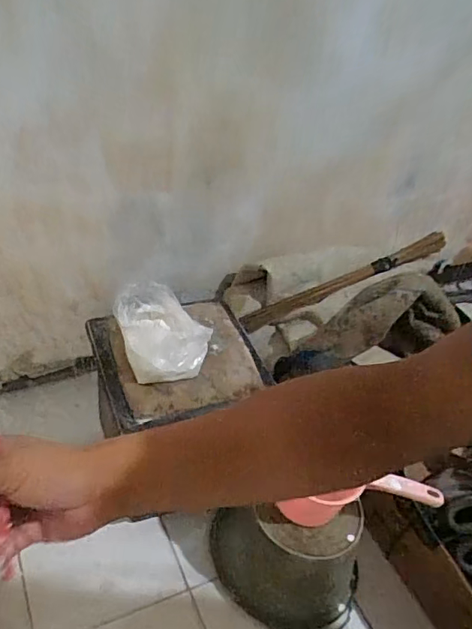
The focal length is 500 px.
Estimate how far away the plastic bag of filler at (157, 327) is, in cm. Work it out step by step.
Edges: (154, 282), (154, 384)
True span ≈ 17.7 cm
Apparent span = 384 - 282 = 102 px
Distance from the camera = focal length × true span / apparent span = 500 × 17.7 / 102 = 86.8 cm
